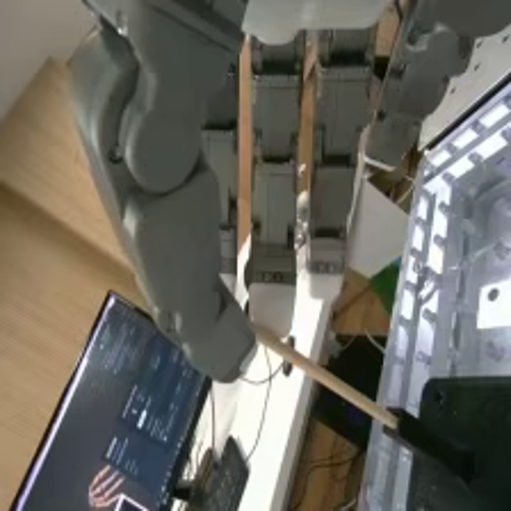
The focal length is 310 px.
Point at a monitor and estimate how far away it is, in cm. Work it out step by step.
Pixel: (119, 434)
Opposite edges: (62, 400), (186, 457)
Span in the image = √((186 - 62)² + (457 - 400)²) = 136 px
Real span ≈ 32.8 cm
Depth = focal length · real span / span in the image = 310 · 32.8 / 136 = 74.8 cm
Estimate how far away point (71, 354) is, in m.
2.278
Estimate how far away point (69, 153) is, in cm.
234.9
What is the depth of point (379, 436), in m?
0.228
